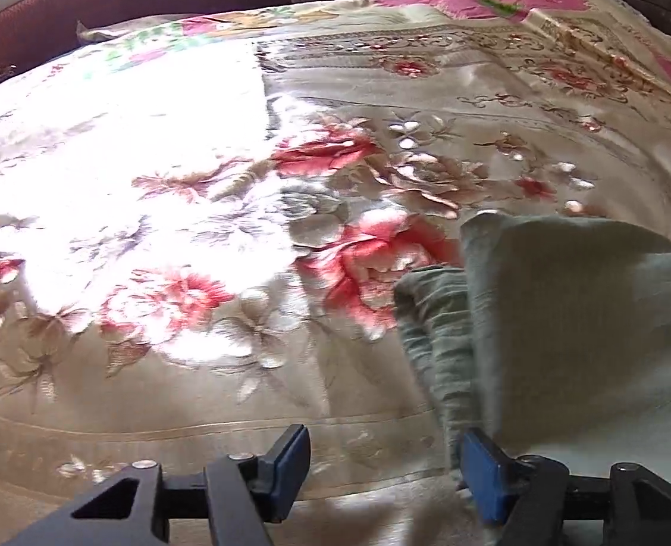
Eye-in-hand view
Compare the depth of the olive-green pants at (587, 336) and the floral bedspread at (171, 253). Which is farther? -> The floral bedspread is more distant.
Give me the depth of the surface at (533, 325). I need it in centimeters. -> It's 15.6 cm away.
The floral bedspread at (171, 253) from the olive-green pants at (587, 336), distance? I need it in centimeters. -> Looks like 23.9 cm.
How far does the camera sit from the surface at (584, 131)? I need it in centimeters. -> Roughly 44.6 cm from the viewpoint.
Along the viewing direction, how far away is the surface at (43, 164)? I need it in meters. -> Its depth is about 0.401 m.
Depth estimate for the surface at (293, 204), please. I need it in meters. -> 0.311 m or so.
